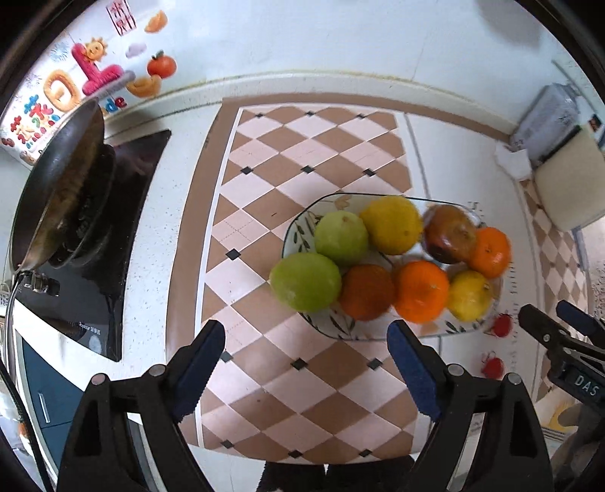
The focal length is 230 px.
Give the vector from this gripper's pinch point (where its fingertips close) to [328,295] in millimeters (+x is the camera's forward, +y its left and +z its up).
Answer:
(61, -20, 3)

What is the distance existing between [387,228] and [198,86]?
16.28 inches

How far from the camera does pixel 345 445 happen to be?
203 mm

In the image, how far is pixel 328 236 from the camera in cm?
20.4

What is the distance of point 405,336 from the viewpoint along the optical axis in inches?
3.70

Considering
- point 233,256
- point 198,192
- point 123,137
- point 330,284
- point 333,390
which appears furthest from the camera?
point 123,137

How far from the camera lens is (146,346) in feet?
0.785

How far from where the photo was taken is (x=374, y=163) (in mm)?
295

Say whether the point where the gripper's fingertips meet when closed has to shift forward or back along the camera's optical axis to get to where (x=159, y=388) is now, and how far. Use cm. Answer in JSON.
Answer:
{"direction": "back", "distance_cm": 7.1}

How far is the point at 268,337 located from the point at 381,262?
0.150 metres

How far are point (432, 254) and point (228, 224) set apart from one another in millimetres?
242

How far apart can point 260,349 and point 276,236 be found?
13.1 cm

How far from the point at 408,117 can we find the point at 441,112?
0.093 meters

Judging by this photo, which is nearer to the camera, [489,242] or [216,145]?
[489,242]

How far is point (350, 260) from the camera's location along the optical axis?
21.0cm

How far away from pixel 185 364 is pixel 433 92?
49.8 cm

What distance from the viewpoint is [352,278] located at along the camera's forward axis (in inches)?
7.83

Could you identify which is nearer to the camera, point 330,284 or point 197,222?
point 330,284

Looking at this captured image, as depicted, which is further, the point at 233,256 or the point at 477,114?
the point at 477,114

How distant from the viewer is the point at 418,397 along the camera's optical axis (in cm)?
7.1

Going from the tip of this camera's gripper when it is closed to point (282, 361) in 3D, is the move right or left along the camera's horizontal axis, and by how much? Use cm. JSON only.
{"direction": "left", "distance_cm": 2.4}

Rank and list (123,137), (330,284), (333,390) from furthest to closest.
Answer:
1. (123,137)
2. (333,390)
3. (330,284)

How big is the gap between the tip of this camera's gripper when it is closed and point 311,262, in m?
0.068

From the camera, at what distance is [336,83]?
0.317 meters

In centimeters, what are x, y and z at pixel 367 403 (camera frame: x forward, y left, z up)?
(21.7, -7.1, -16.4)

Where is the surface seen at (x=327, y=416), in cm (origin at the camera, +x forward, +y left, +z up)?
(21.5, -2.5, -17.8)

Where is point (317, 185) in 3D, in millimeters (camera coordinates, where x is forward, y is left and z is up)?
(288, -16, 93)
